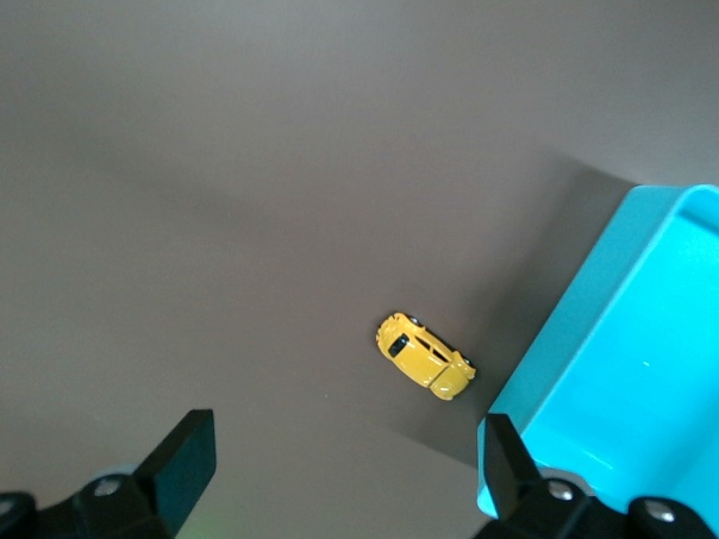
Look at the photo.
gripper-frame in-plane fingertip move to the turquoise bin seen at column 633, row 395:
27.0 centimeters right, then 11.9 centimeters down.
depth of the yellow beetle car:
44.3 centimeters.
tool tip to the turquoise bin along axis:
29.1 centimeters.
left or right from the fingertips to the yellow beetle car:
Right.
